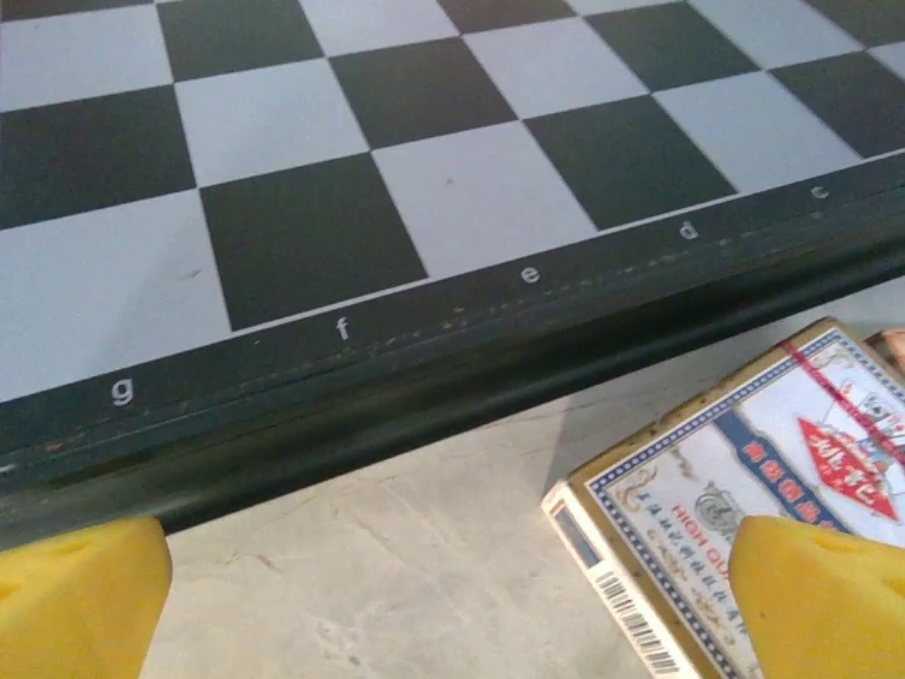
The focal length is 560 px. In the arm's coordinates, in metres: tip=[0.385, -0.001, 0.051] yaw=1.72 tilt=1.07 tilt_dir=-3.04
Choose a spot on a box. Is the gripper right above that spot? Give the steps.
Box: pixel (799, 437)
Going straight down, the gripper lands at: (436, 590)
Offset right in the image ≈ 0.079 m
Offset up in the image ≈ 0.028 m
Image right, in the arm's axes = (cos(yaw), sin(yaw)) = (cos(1.72), sin(1.72)) = (-0.149, 0.989)
Image up, in the arm's axes = (-sin(yaw), cos(yaw)) = (-0.989, -0.149)
Move = offset right · image right + offset up · image up = 0.079 · (-0.149, 0.989) + 0.028 · (-0.989, -0.149) = (-0.039, 0.074) m
Target = tip + move = (0.385, -0.001) + (-0.039, 0.074) = (0.346, 0.073) m
Length of the move = √((-0.039)² + 0.074²) = 0.084 m
Lined up (within 0.02 m)? 0.084 ≥ 0.02, so no
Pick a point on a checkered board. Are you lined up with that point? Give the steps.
Checkered board: pixel (228, 170)
Going straight down, the gripper lands at: (436, 590)
Offset right in the image ≈ -0.051 m
Offset up in the image ≈ 0.078 m
Image right, in the arm's axes = (cos(yaw), sin(yaw)) = (cos(1.72), sin(1.72)) = (-0.149, 0.989)
Image up, in the arm's axes = (-sin(yaw), cos(yaw)) = (-0.989, -0.149)
Move = offset right · image right + offset up · image up = -0.051 · (-0.149, 0.989) + 0.078 · (-0.989, -0.149) = (-0.070, -0.062) m
Target = tip + move = (0.385, -0.001) + (-0.070, -0.062) = (0.315, -0.063) m
Length of the move = √((-0.070)² + (-0.062)²) = 0.094 m
Lined up (within 0.02 m)? 0.094 ≥ 0.02, so no
